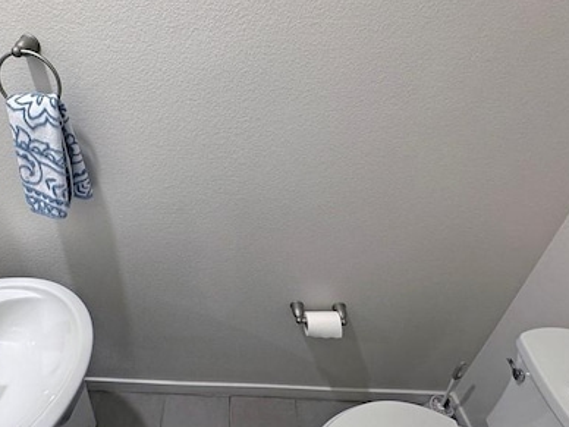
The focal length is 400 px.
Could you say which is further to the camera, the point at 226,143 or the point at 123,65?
the point at 226,143

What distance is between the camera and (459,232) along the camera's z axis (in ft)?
3.99

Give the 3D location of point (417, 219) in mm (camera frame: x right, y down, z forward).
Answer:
(344, 14, 1170)

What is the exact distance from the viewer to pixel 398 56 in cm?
89

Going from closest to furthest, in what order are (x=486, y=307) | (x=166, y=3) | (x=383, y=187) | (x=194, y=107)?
(x=166, y=3), (x=194, y=107), (x=383, y=187), (x=486, y=307)

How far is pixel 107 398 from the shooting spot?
1538mm

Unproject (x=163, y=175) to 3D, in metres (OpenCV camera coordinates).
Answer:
(-0.32, -0.10, 0.99)

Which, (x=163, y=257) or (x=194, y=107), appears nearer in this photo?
(x=194, y=107)

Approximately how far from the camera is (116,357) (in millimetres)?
1444

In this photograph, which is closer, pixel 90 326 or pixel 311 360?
pixel 90 326

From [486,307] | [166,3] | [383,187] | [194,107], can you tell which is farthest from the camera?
[486,307]

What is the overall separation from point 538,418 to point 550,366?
0.45ft

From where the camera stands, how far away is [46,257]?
1121 millimetres

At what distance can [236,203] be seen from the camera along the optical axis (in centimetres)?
107

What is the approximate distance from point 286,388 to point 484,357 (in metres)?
0.71

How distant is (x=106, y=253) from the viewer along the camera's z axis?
113 centimetres

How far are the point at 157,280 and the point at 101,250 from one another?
201 mm

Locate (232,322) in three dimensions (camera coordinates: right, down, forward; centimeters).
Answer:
(-19, 37, 136)

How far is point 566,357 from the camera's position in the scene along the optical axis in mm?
1093

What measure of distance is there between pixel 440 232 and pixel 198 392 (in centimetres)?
111

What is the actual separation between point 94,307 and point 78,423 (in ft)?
1.30

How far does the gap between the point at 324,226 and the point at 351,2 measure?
569mm

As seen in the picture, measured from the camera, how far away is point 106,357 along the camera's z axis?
1.44 m
